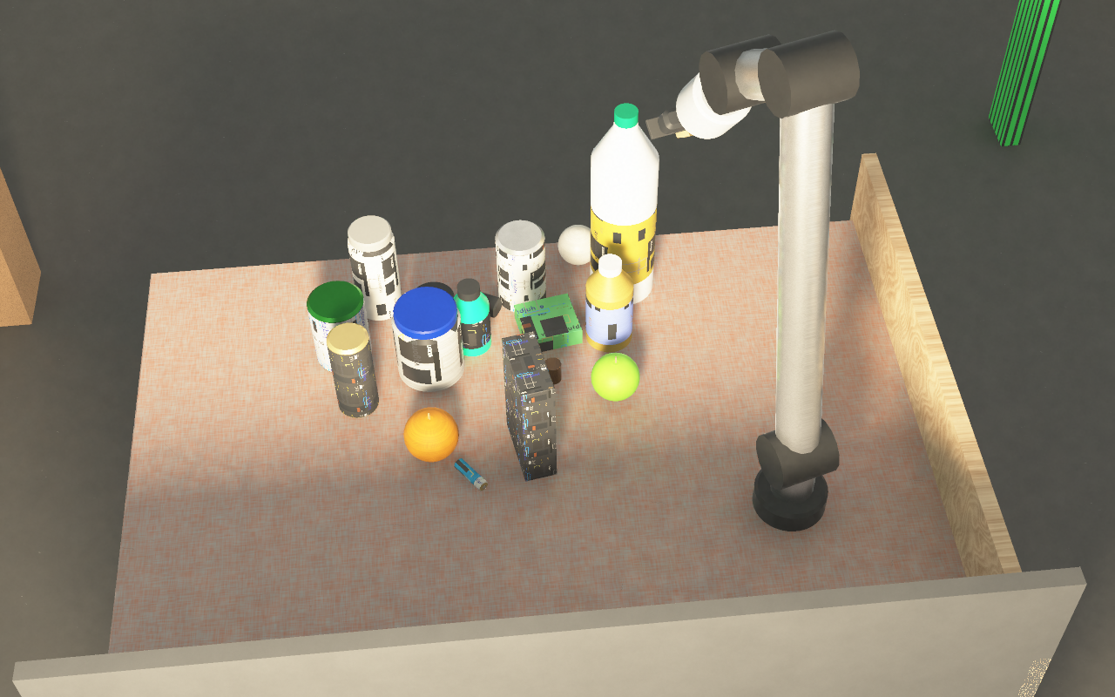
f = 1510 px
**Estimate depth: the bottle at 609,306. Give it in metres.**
1.96 m.

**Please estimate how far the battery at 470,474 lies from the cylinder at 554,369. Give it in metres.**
0.19 m.

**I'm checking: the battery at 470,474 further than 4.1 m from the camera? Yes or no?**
No.

